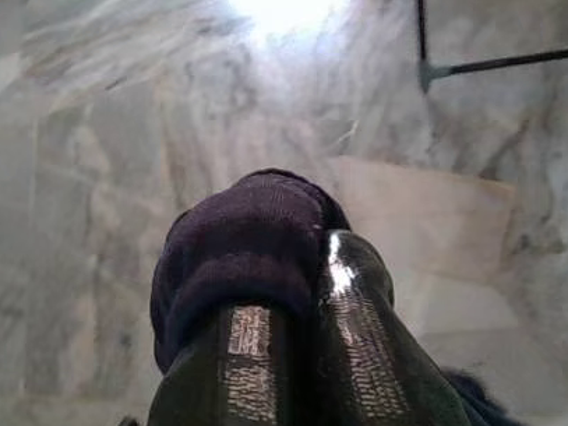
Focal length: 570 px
- I'd like the distance from the camera to the spot at [344, 388]. In inches, please.
- Looks like 2.4 in.
- How far into the scene is the spot at [521, 94], counting from the camera (inches)?
- Roughly 43.1 in from the viewpoint.
- How far into the scene is the spot at [130, 168], counting from the camera (inches)?
- Its depth is about 46.3 in.
- Give me the range from the camera to the spot at [493, 274]. In inches, please.
- The spot at [493, 274] sits about 34.6 in away.
- How far is the spot at [344, 388] from the spot at [436, 151] (inches)?
- They're about 40.5 in apart.
- how far the spot at [521, 94] from the spot at [130, 168]
In inches, please.
- Around 30.5 in.
- Find the depth of the spot at [357, 109]. In inches, please.
- Looks like 45.5 in.
- At what distance from the camera does the spot at [436, 151] appear (inches)?
- That's 41.2 in.
